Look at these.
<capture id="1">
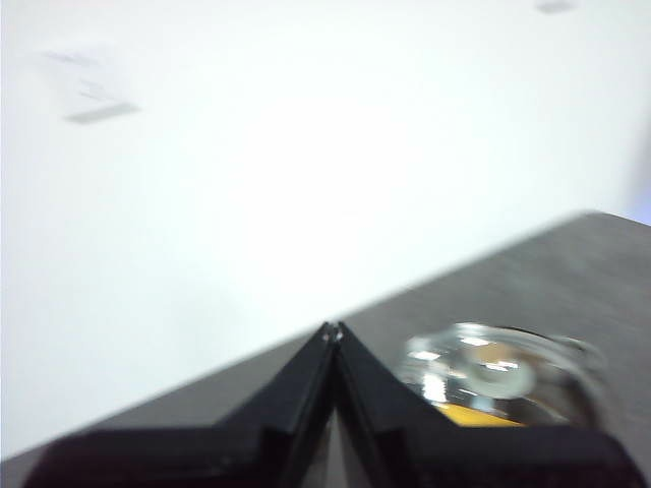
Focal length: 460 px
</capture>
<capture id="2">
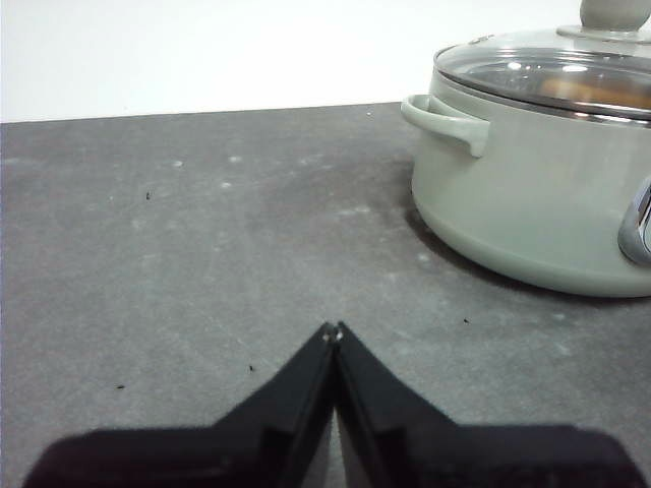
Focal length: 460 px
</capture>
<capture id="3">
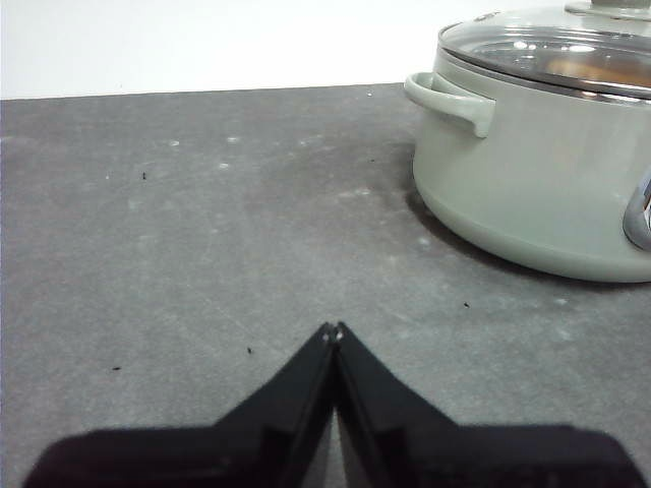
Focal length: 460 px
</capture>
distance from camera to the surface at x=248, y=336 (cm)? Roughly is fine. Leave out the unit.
28
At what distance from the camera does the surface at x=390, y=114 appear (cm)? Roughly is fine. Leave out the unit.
63
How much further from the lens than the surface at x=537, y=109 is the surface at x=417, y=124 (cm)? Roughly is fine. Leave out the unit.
33
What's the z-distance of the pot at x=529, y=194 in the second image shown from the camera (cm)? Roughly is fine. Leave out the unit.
30
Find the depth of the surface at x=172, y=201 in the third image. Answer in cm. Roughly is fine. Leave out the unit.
42
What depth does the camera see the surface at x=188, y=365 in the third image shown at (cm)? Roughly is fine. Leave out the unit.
26
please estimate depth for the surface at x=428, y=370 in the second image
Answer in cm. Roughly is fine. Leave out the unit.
28
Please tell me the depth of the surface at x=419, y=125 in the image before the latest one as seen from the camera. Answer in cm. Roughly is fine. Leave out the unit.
31
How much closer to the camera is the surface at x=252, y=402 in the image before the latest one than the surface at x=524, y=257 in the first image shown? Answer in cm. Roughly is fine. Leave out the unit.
90
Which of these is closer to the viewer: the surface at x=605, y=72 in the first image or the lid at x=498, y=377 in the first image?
lid at x=498, y=377 in the first image
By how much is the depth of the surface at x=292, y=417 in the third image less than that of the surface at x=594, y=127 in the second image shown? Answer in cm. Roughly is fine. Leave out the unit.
18
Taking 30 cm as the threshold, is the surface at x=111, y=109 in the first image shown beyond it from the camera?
yep
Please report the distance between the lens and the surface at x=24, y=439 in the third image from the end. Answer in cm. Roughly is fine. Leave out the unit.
74
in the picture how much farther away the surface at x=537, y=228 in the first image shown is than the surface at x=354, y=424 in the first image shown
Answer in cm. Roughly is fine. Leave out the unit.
100
